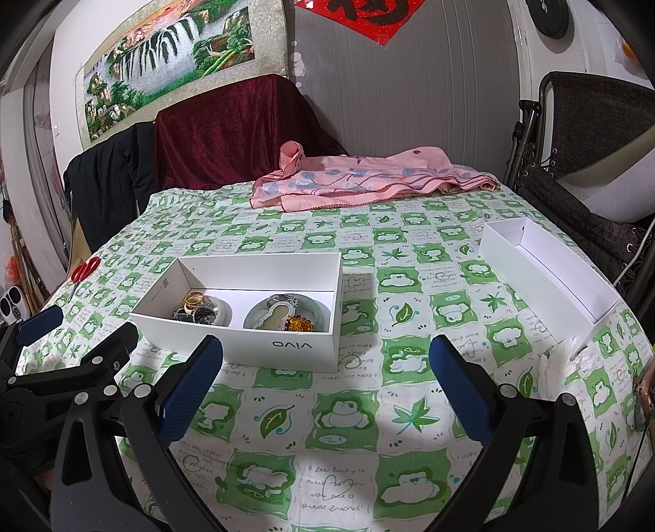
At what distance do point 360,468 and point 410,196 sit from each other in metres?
0.431

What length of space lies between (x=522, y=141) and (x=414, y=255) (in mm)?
626

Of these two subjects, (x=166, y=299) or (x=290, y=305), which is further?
(x=166, y=299)

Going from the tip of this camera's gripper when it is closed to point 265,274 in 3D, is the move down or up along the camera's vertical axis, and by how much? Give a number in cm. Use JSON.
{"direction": "up", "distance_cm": 3.1}

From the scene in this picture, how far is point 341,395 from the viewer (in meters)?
0.156

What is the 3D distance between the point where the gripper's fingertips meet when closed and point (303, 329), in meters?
0.051

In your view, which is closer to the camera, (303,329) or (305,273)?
(303,329)

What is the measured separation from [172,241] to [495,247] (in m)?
0.488

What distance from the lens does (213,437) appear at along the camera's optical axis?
0.428ft

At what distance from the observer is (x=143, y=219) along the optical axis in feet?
1.769

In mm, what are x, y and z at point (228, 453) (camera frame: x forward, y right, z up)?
(122, -62, -120)

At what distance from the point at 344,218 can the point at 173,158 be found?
581mm

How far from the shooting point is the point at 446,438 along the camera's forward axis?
0.384ft

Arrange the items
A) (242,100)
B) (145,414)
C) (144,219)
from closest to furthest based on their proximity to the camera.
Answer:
(145,414) < (242,100) < (144,219)

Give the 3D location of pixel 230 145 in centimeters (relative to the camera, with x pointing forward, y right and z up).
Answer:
(57.0, -24.8, 32.3)

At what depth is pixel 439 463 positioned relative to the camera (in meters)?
0.105

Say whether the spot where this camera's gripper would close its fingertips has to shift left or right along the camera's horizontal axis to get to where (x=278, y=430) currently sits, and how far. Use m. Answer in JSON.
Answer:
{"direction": "left", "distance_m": 0.032}

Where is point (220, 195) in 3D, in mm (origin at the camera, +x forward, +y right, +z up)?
(532, -243, 170)

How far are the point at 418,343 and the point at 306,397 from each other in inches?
3.75

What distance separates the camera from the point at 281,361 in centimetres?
17.2

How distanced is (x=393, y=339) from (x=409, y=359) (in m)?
0.023

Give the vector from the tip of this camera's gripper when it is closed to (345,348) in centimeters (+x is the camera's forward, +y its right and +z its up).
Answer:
(6.0, 1.5, -2.5)

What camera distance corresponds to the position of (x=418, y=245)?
0.989ft

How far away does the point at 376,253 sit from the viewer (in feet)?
0.965

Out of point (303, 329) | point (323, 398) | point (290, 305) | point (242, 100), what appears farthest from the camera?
point (242, 100)

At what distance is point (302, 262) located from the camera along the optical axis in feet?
0.755

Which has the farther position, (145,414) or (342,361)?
(342,361)
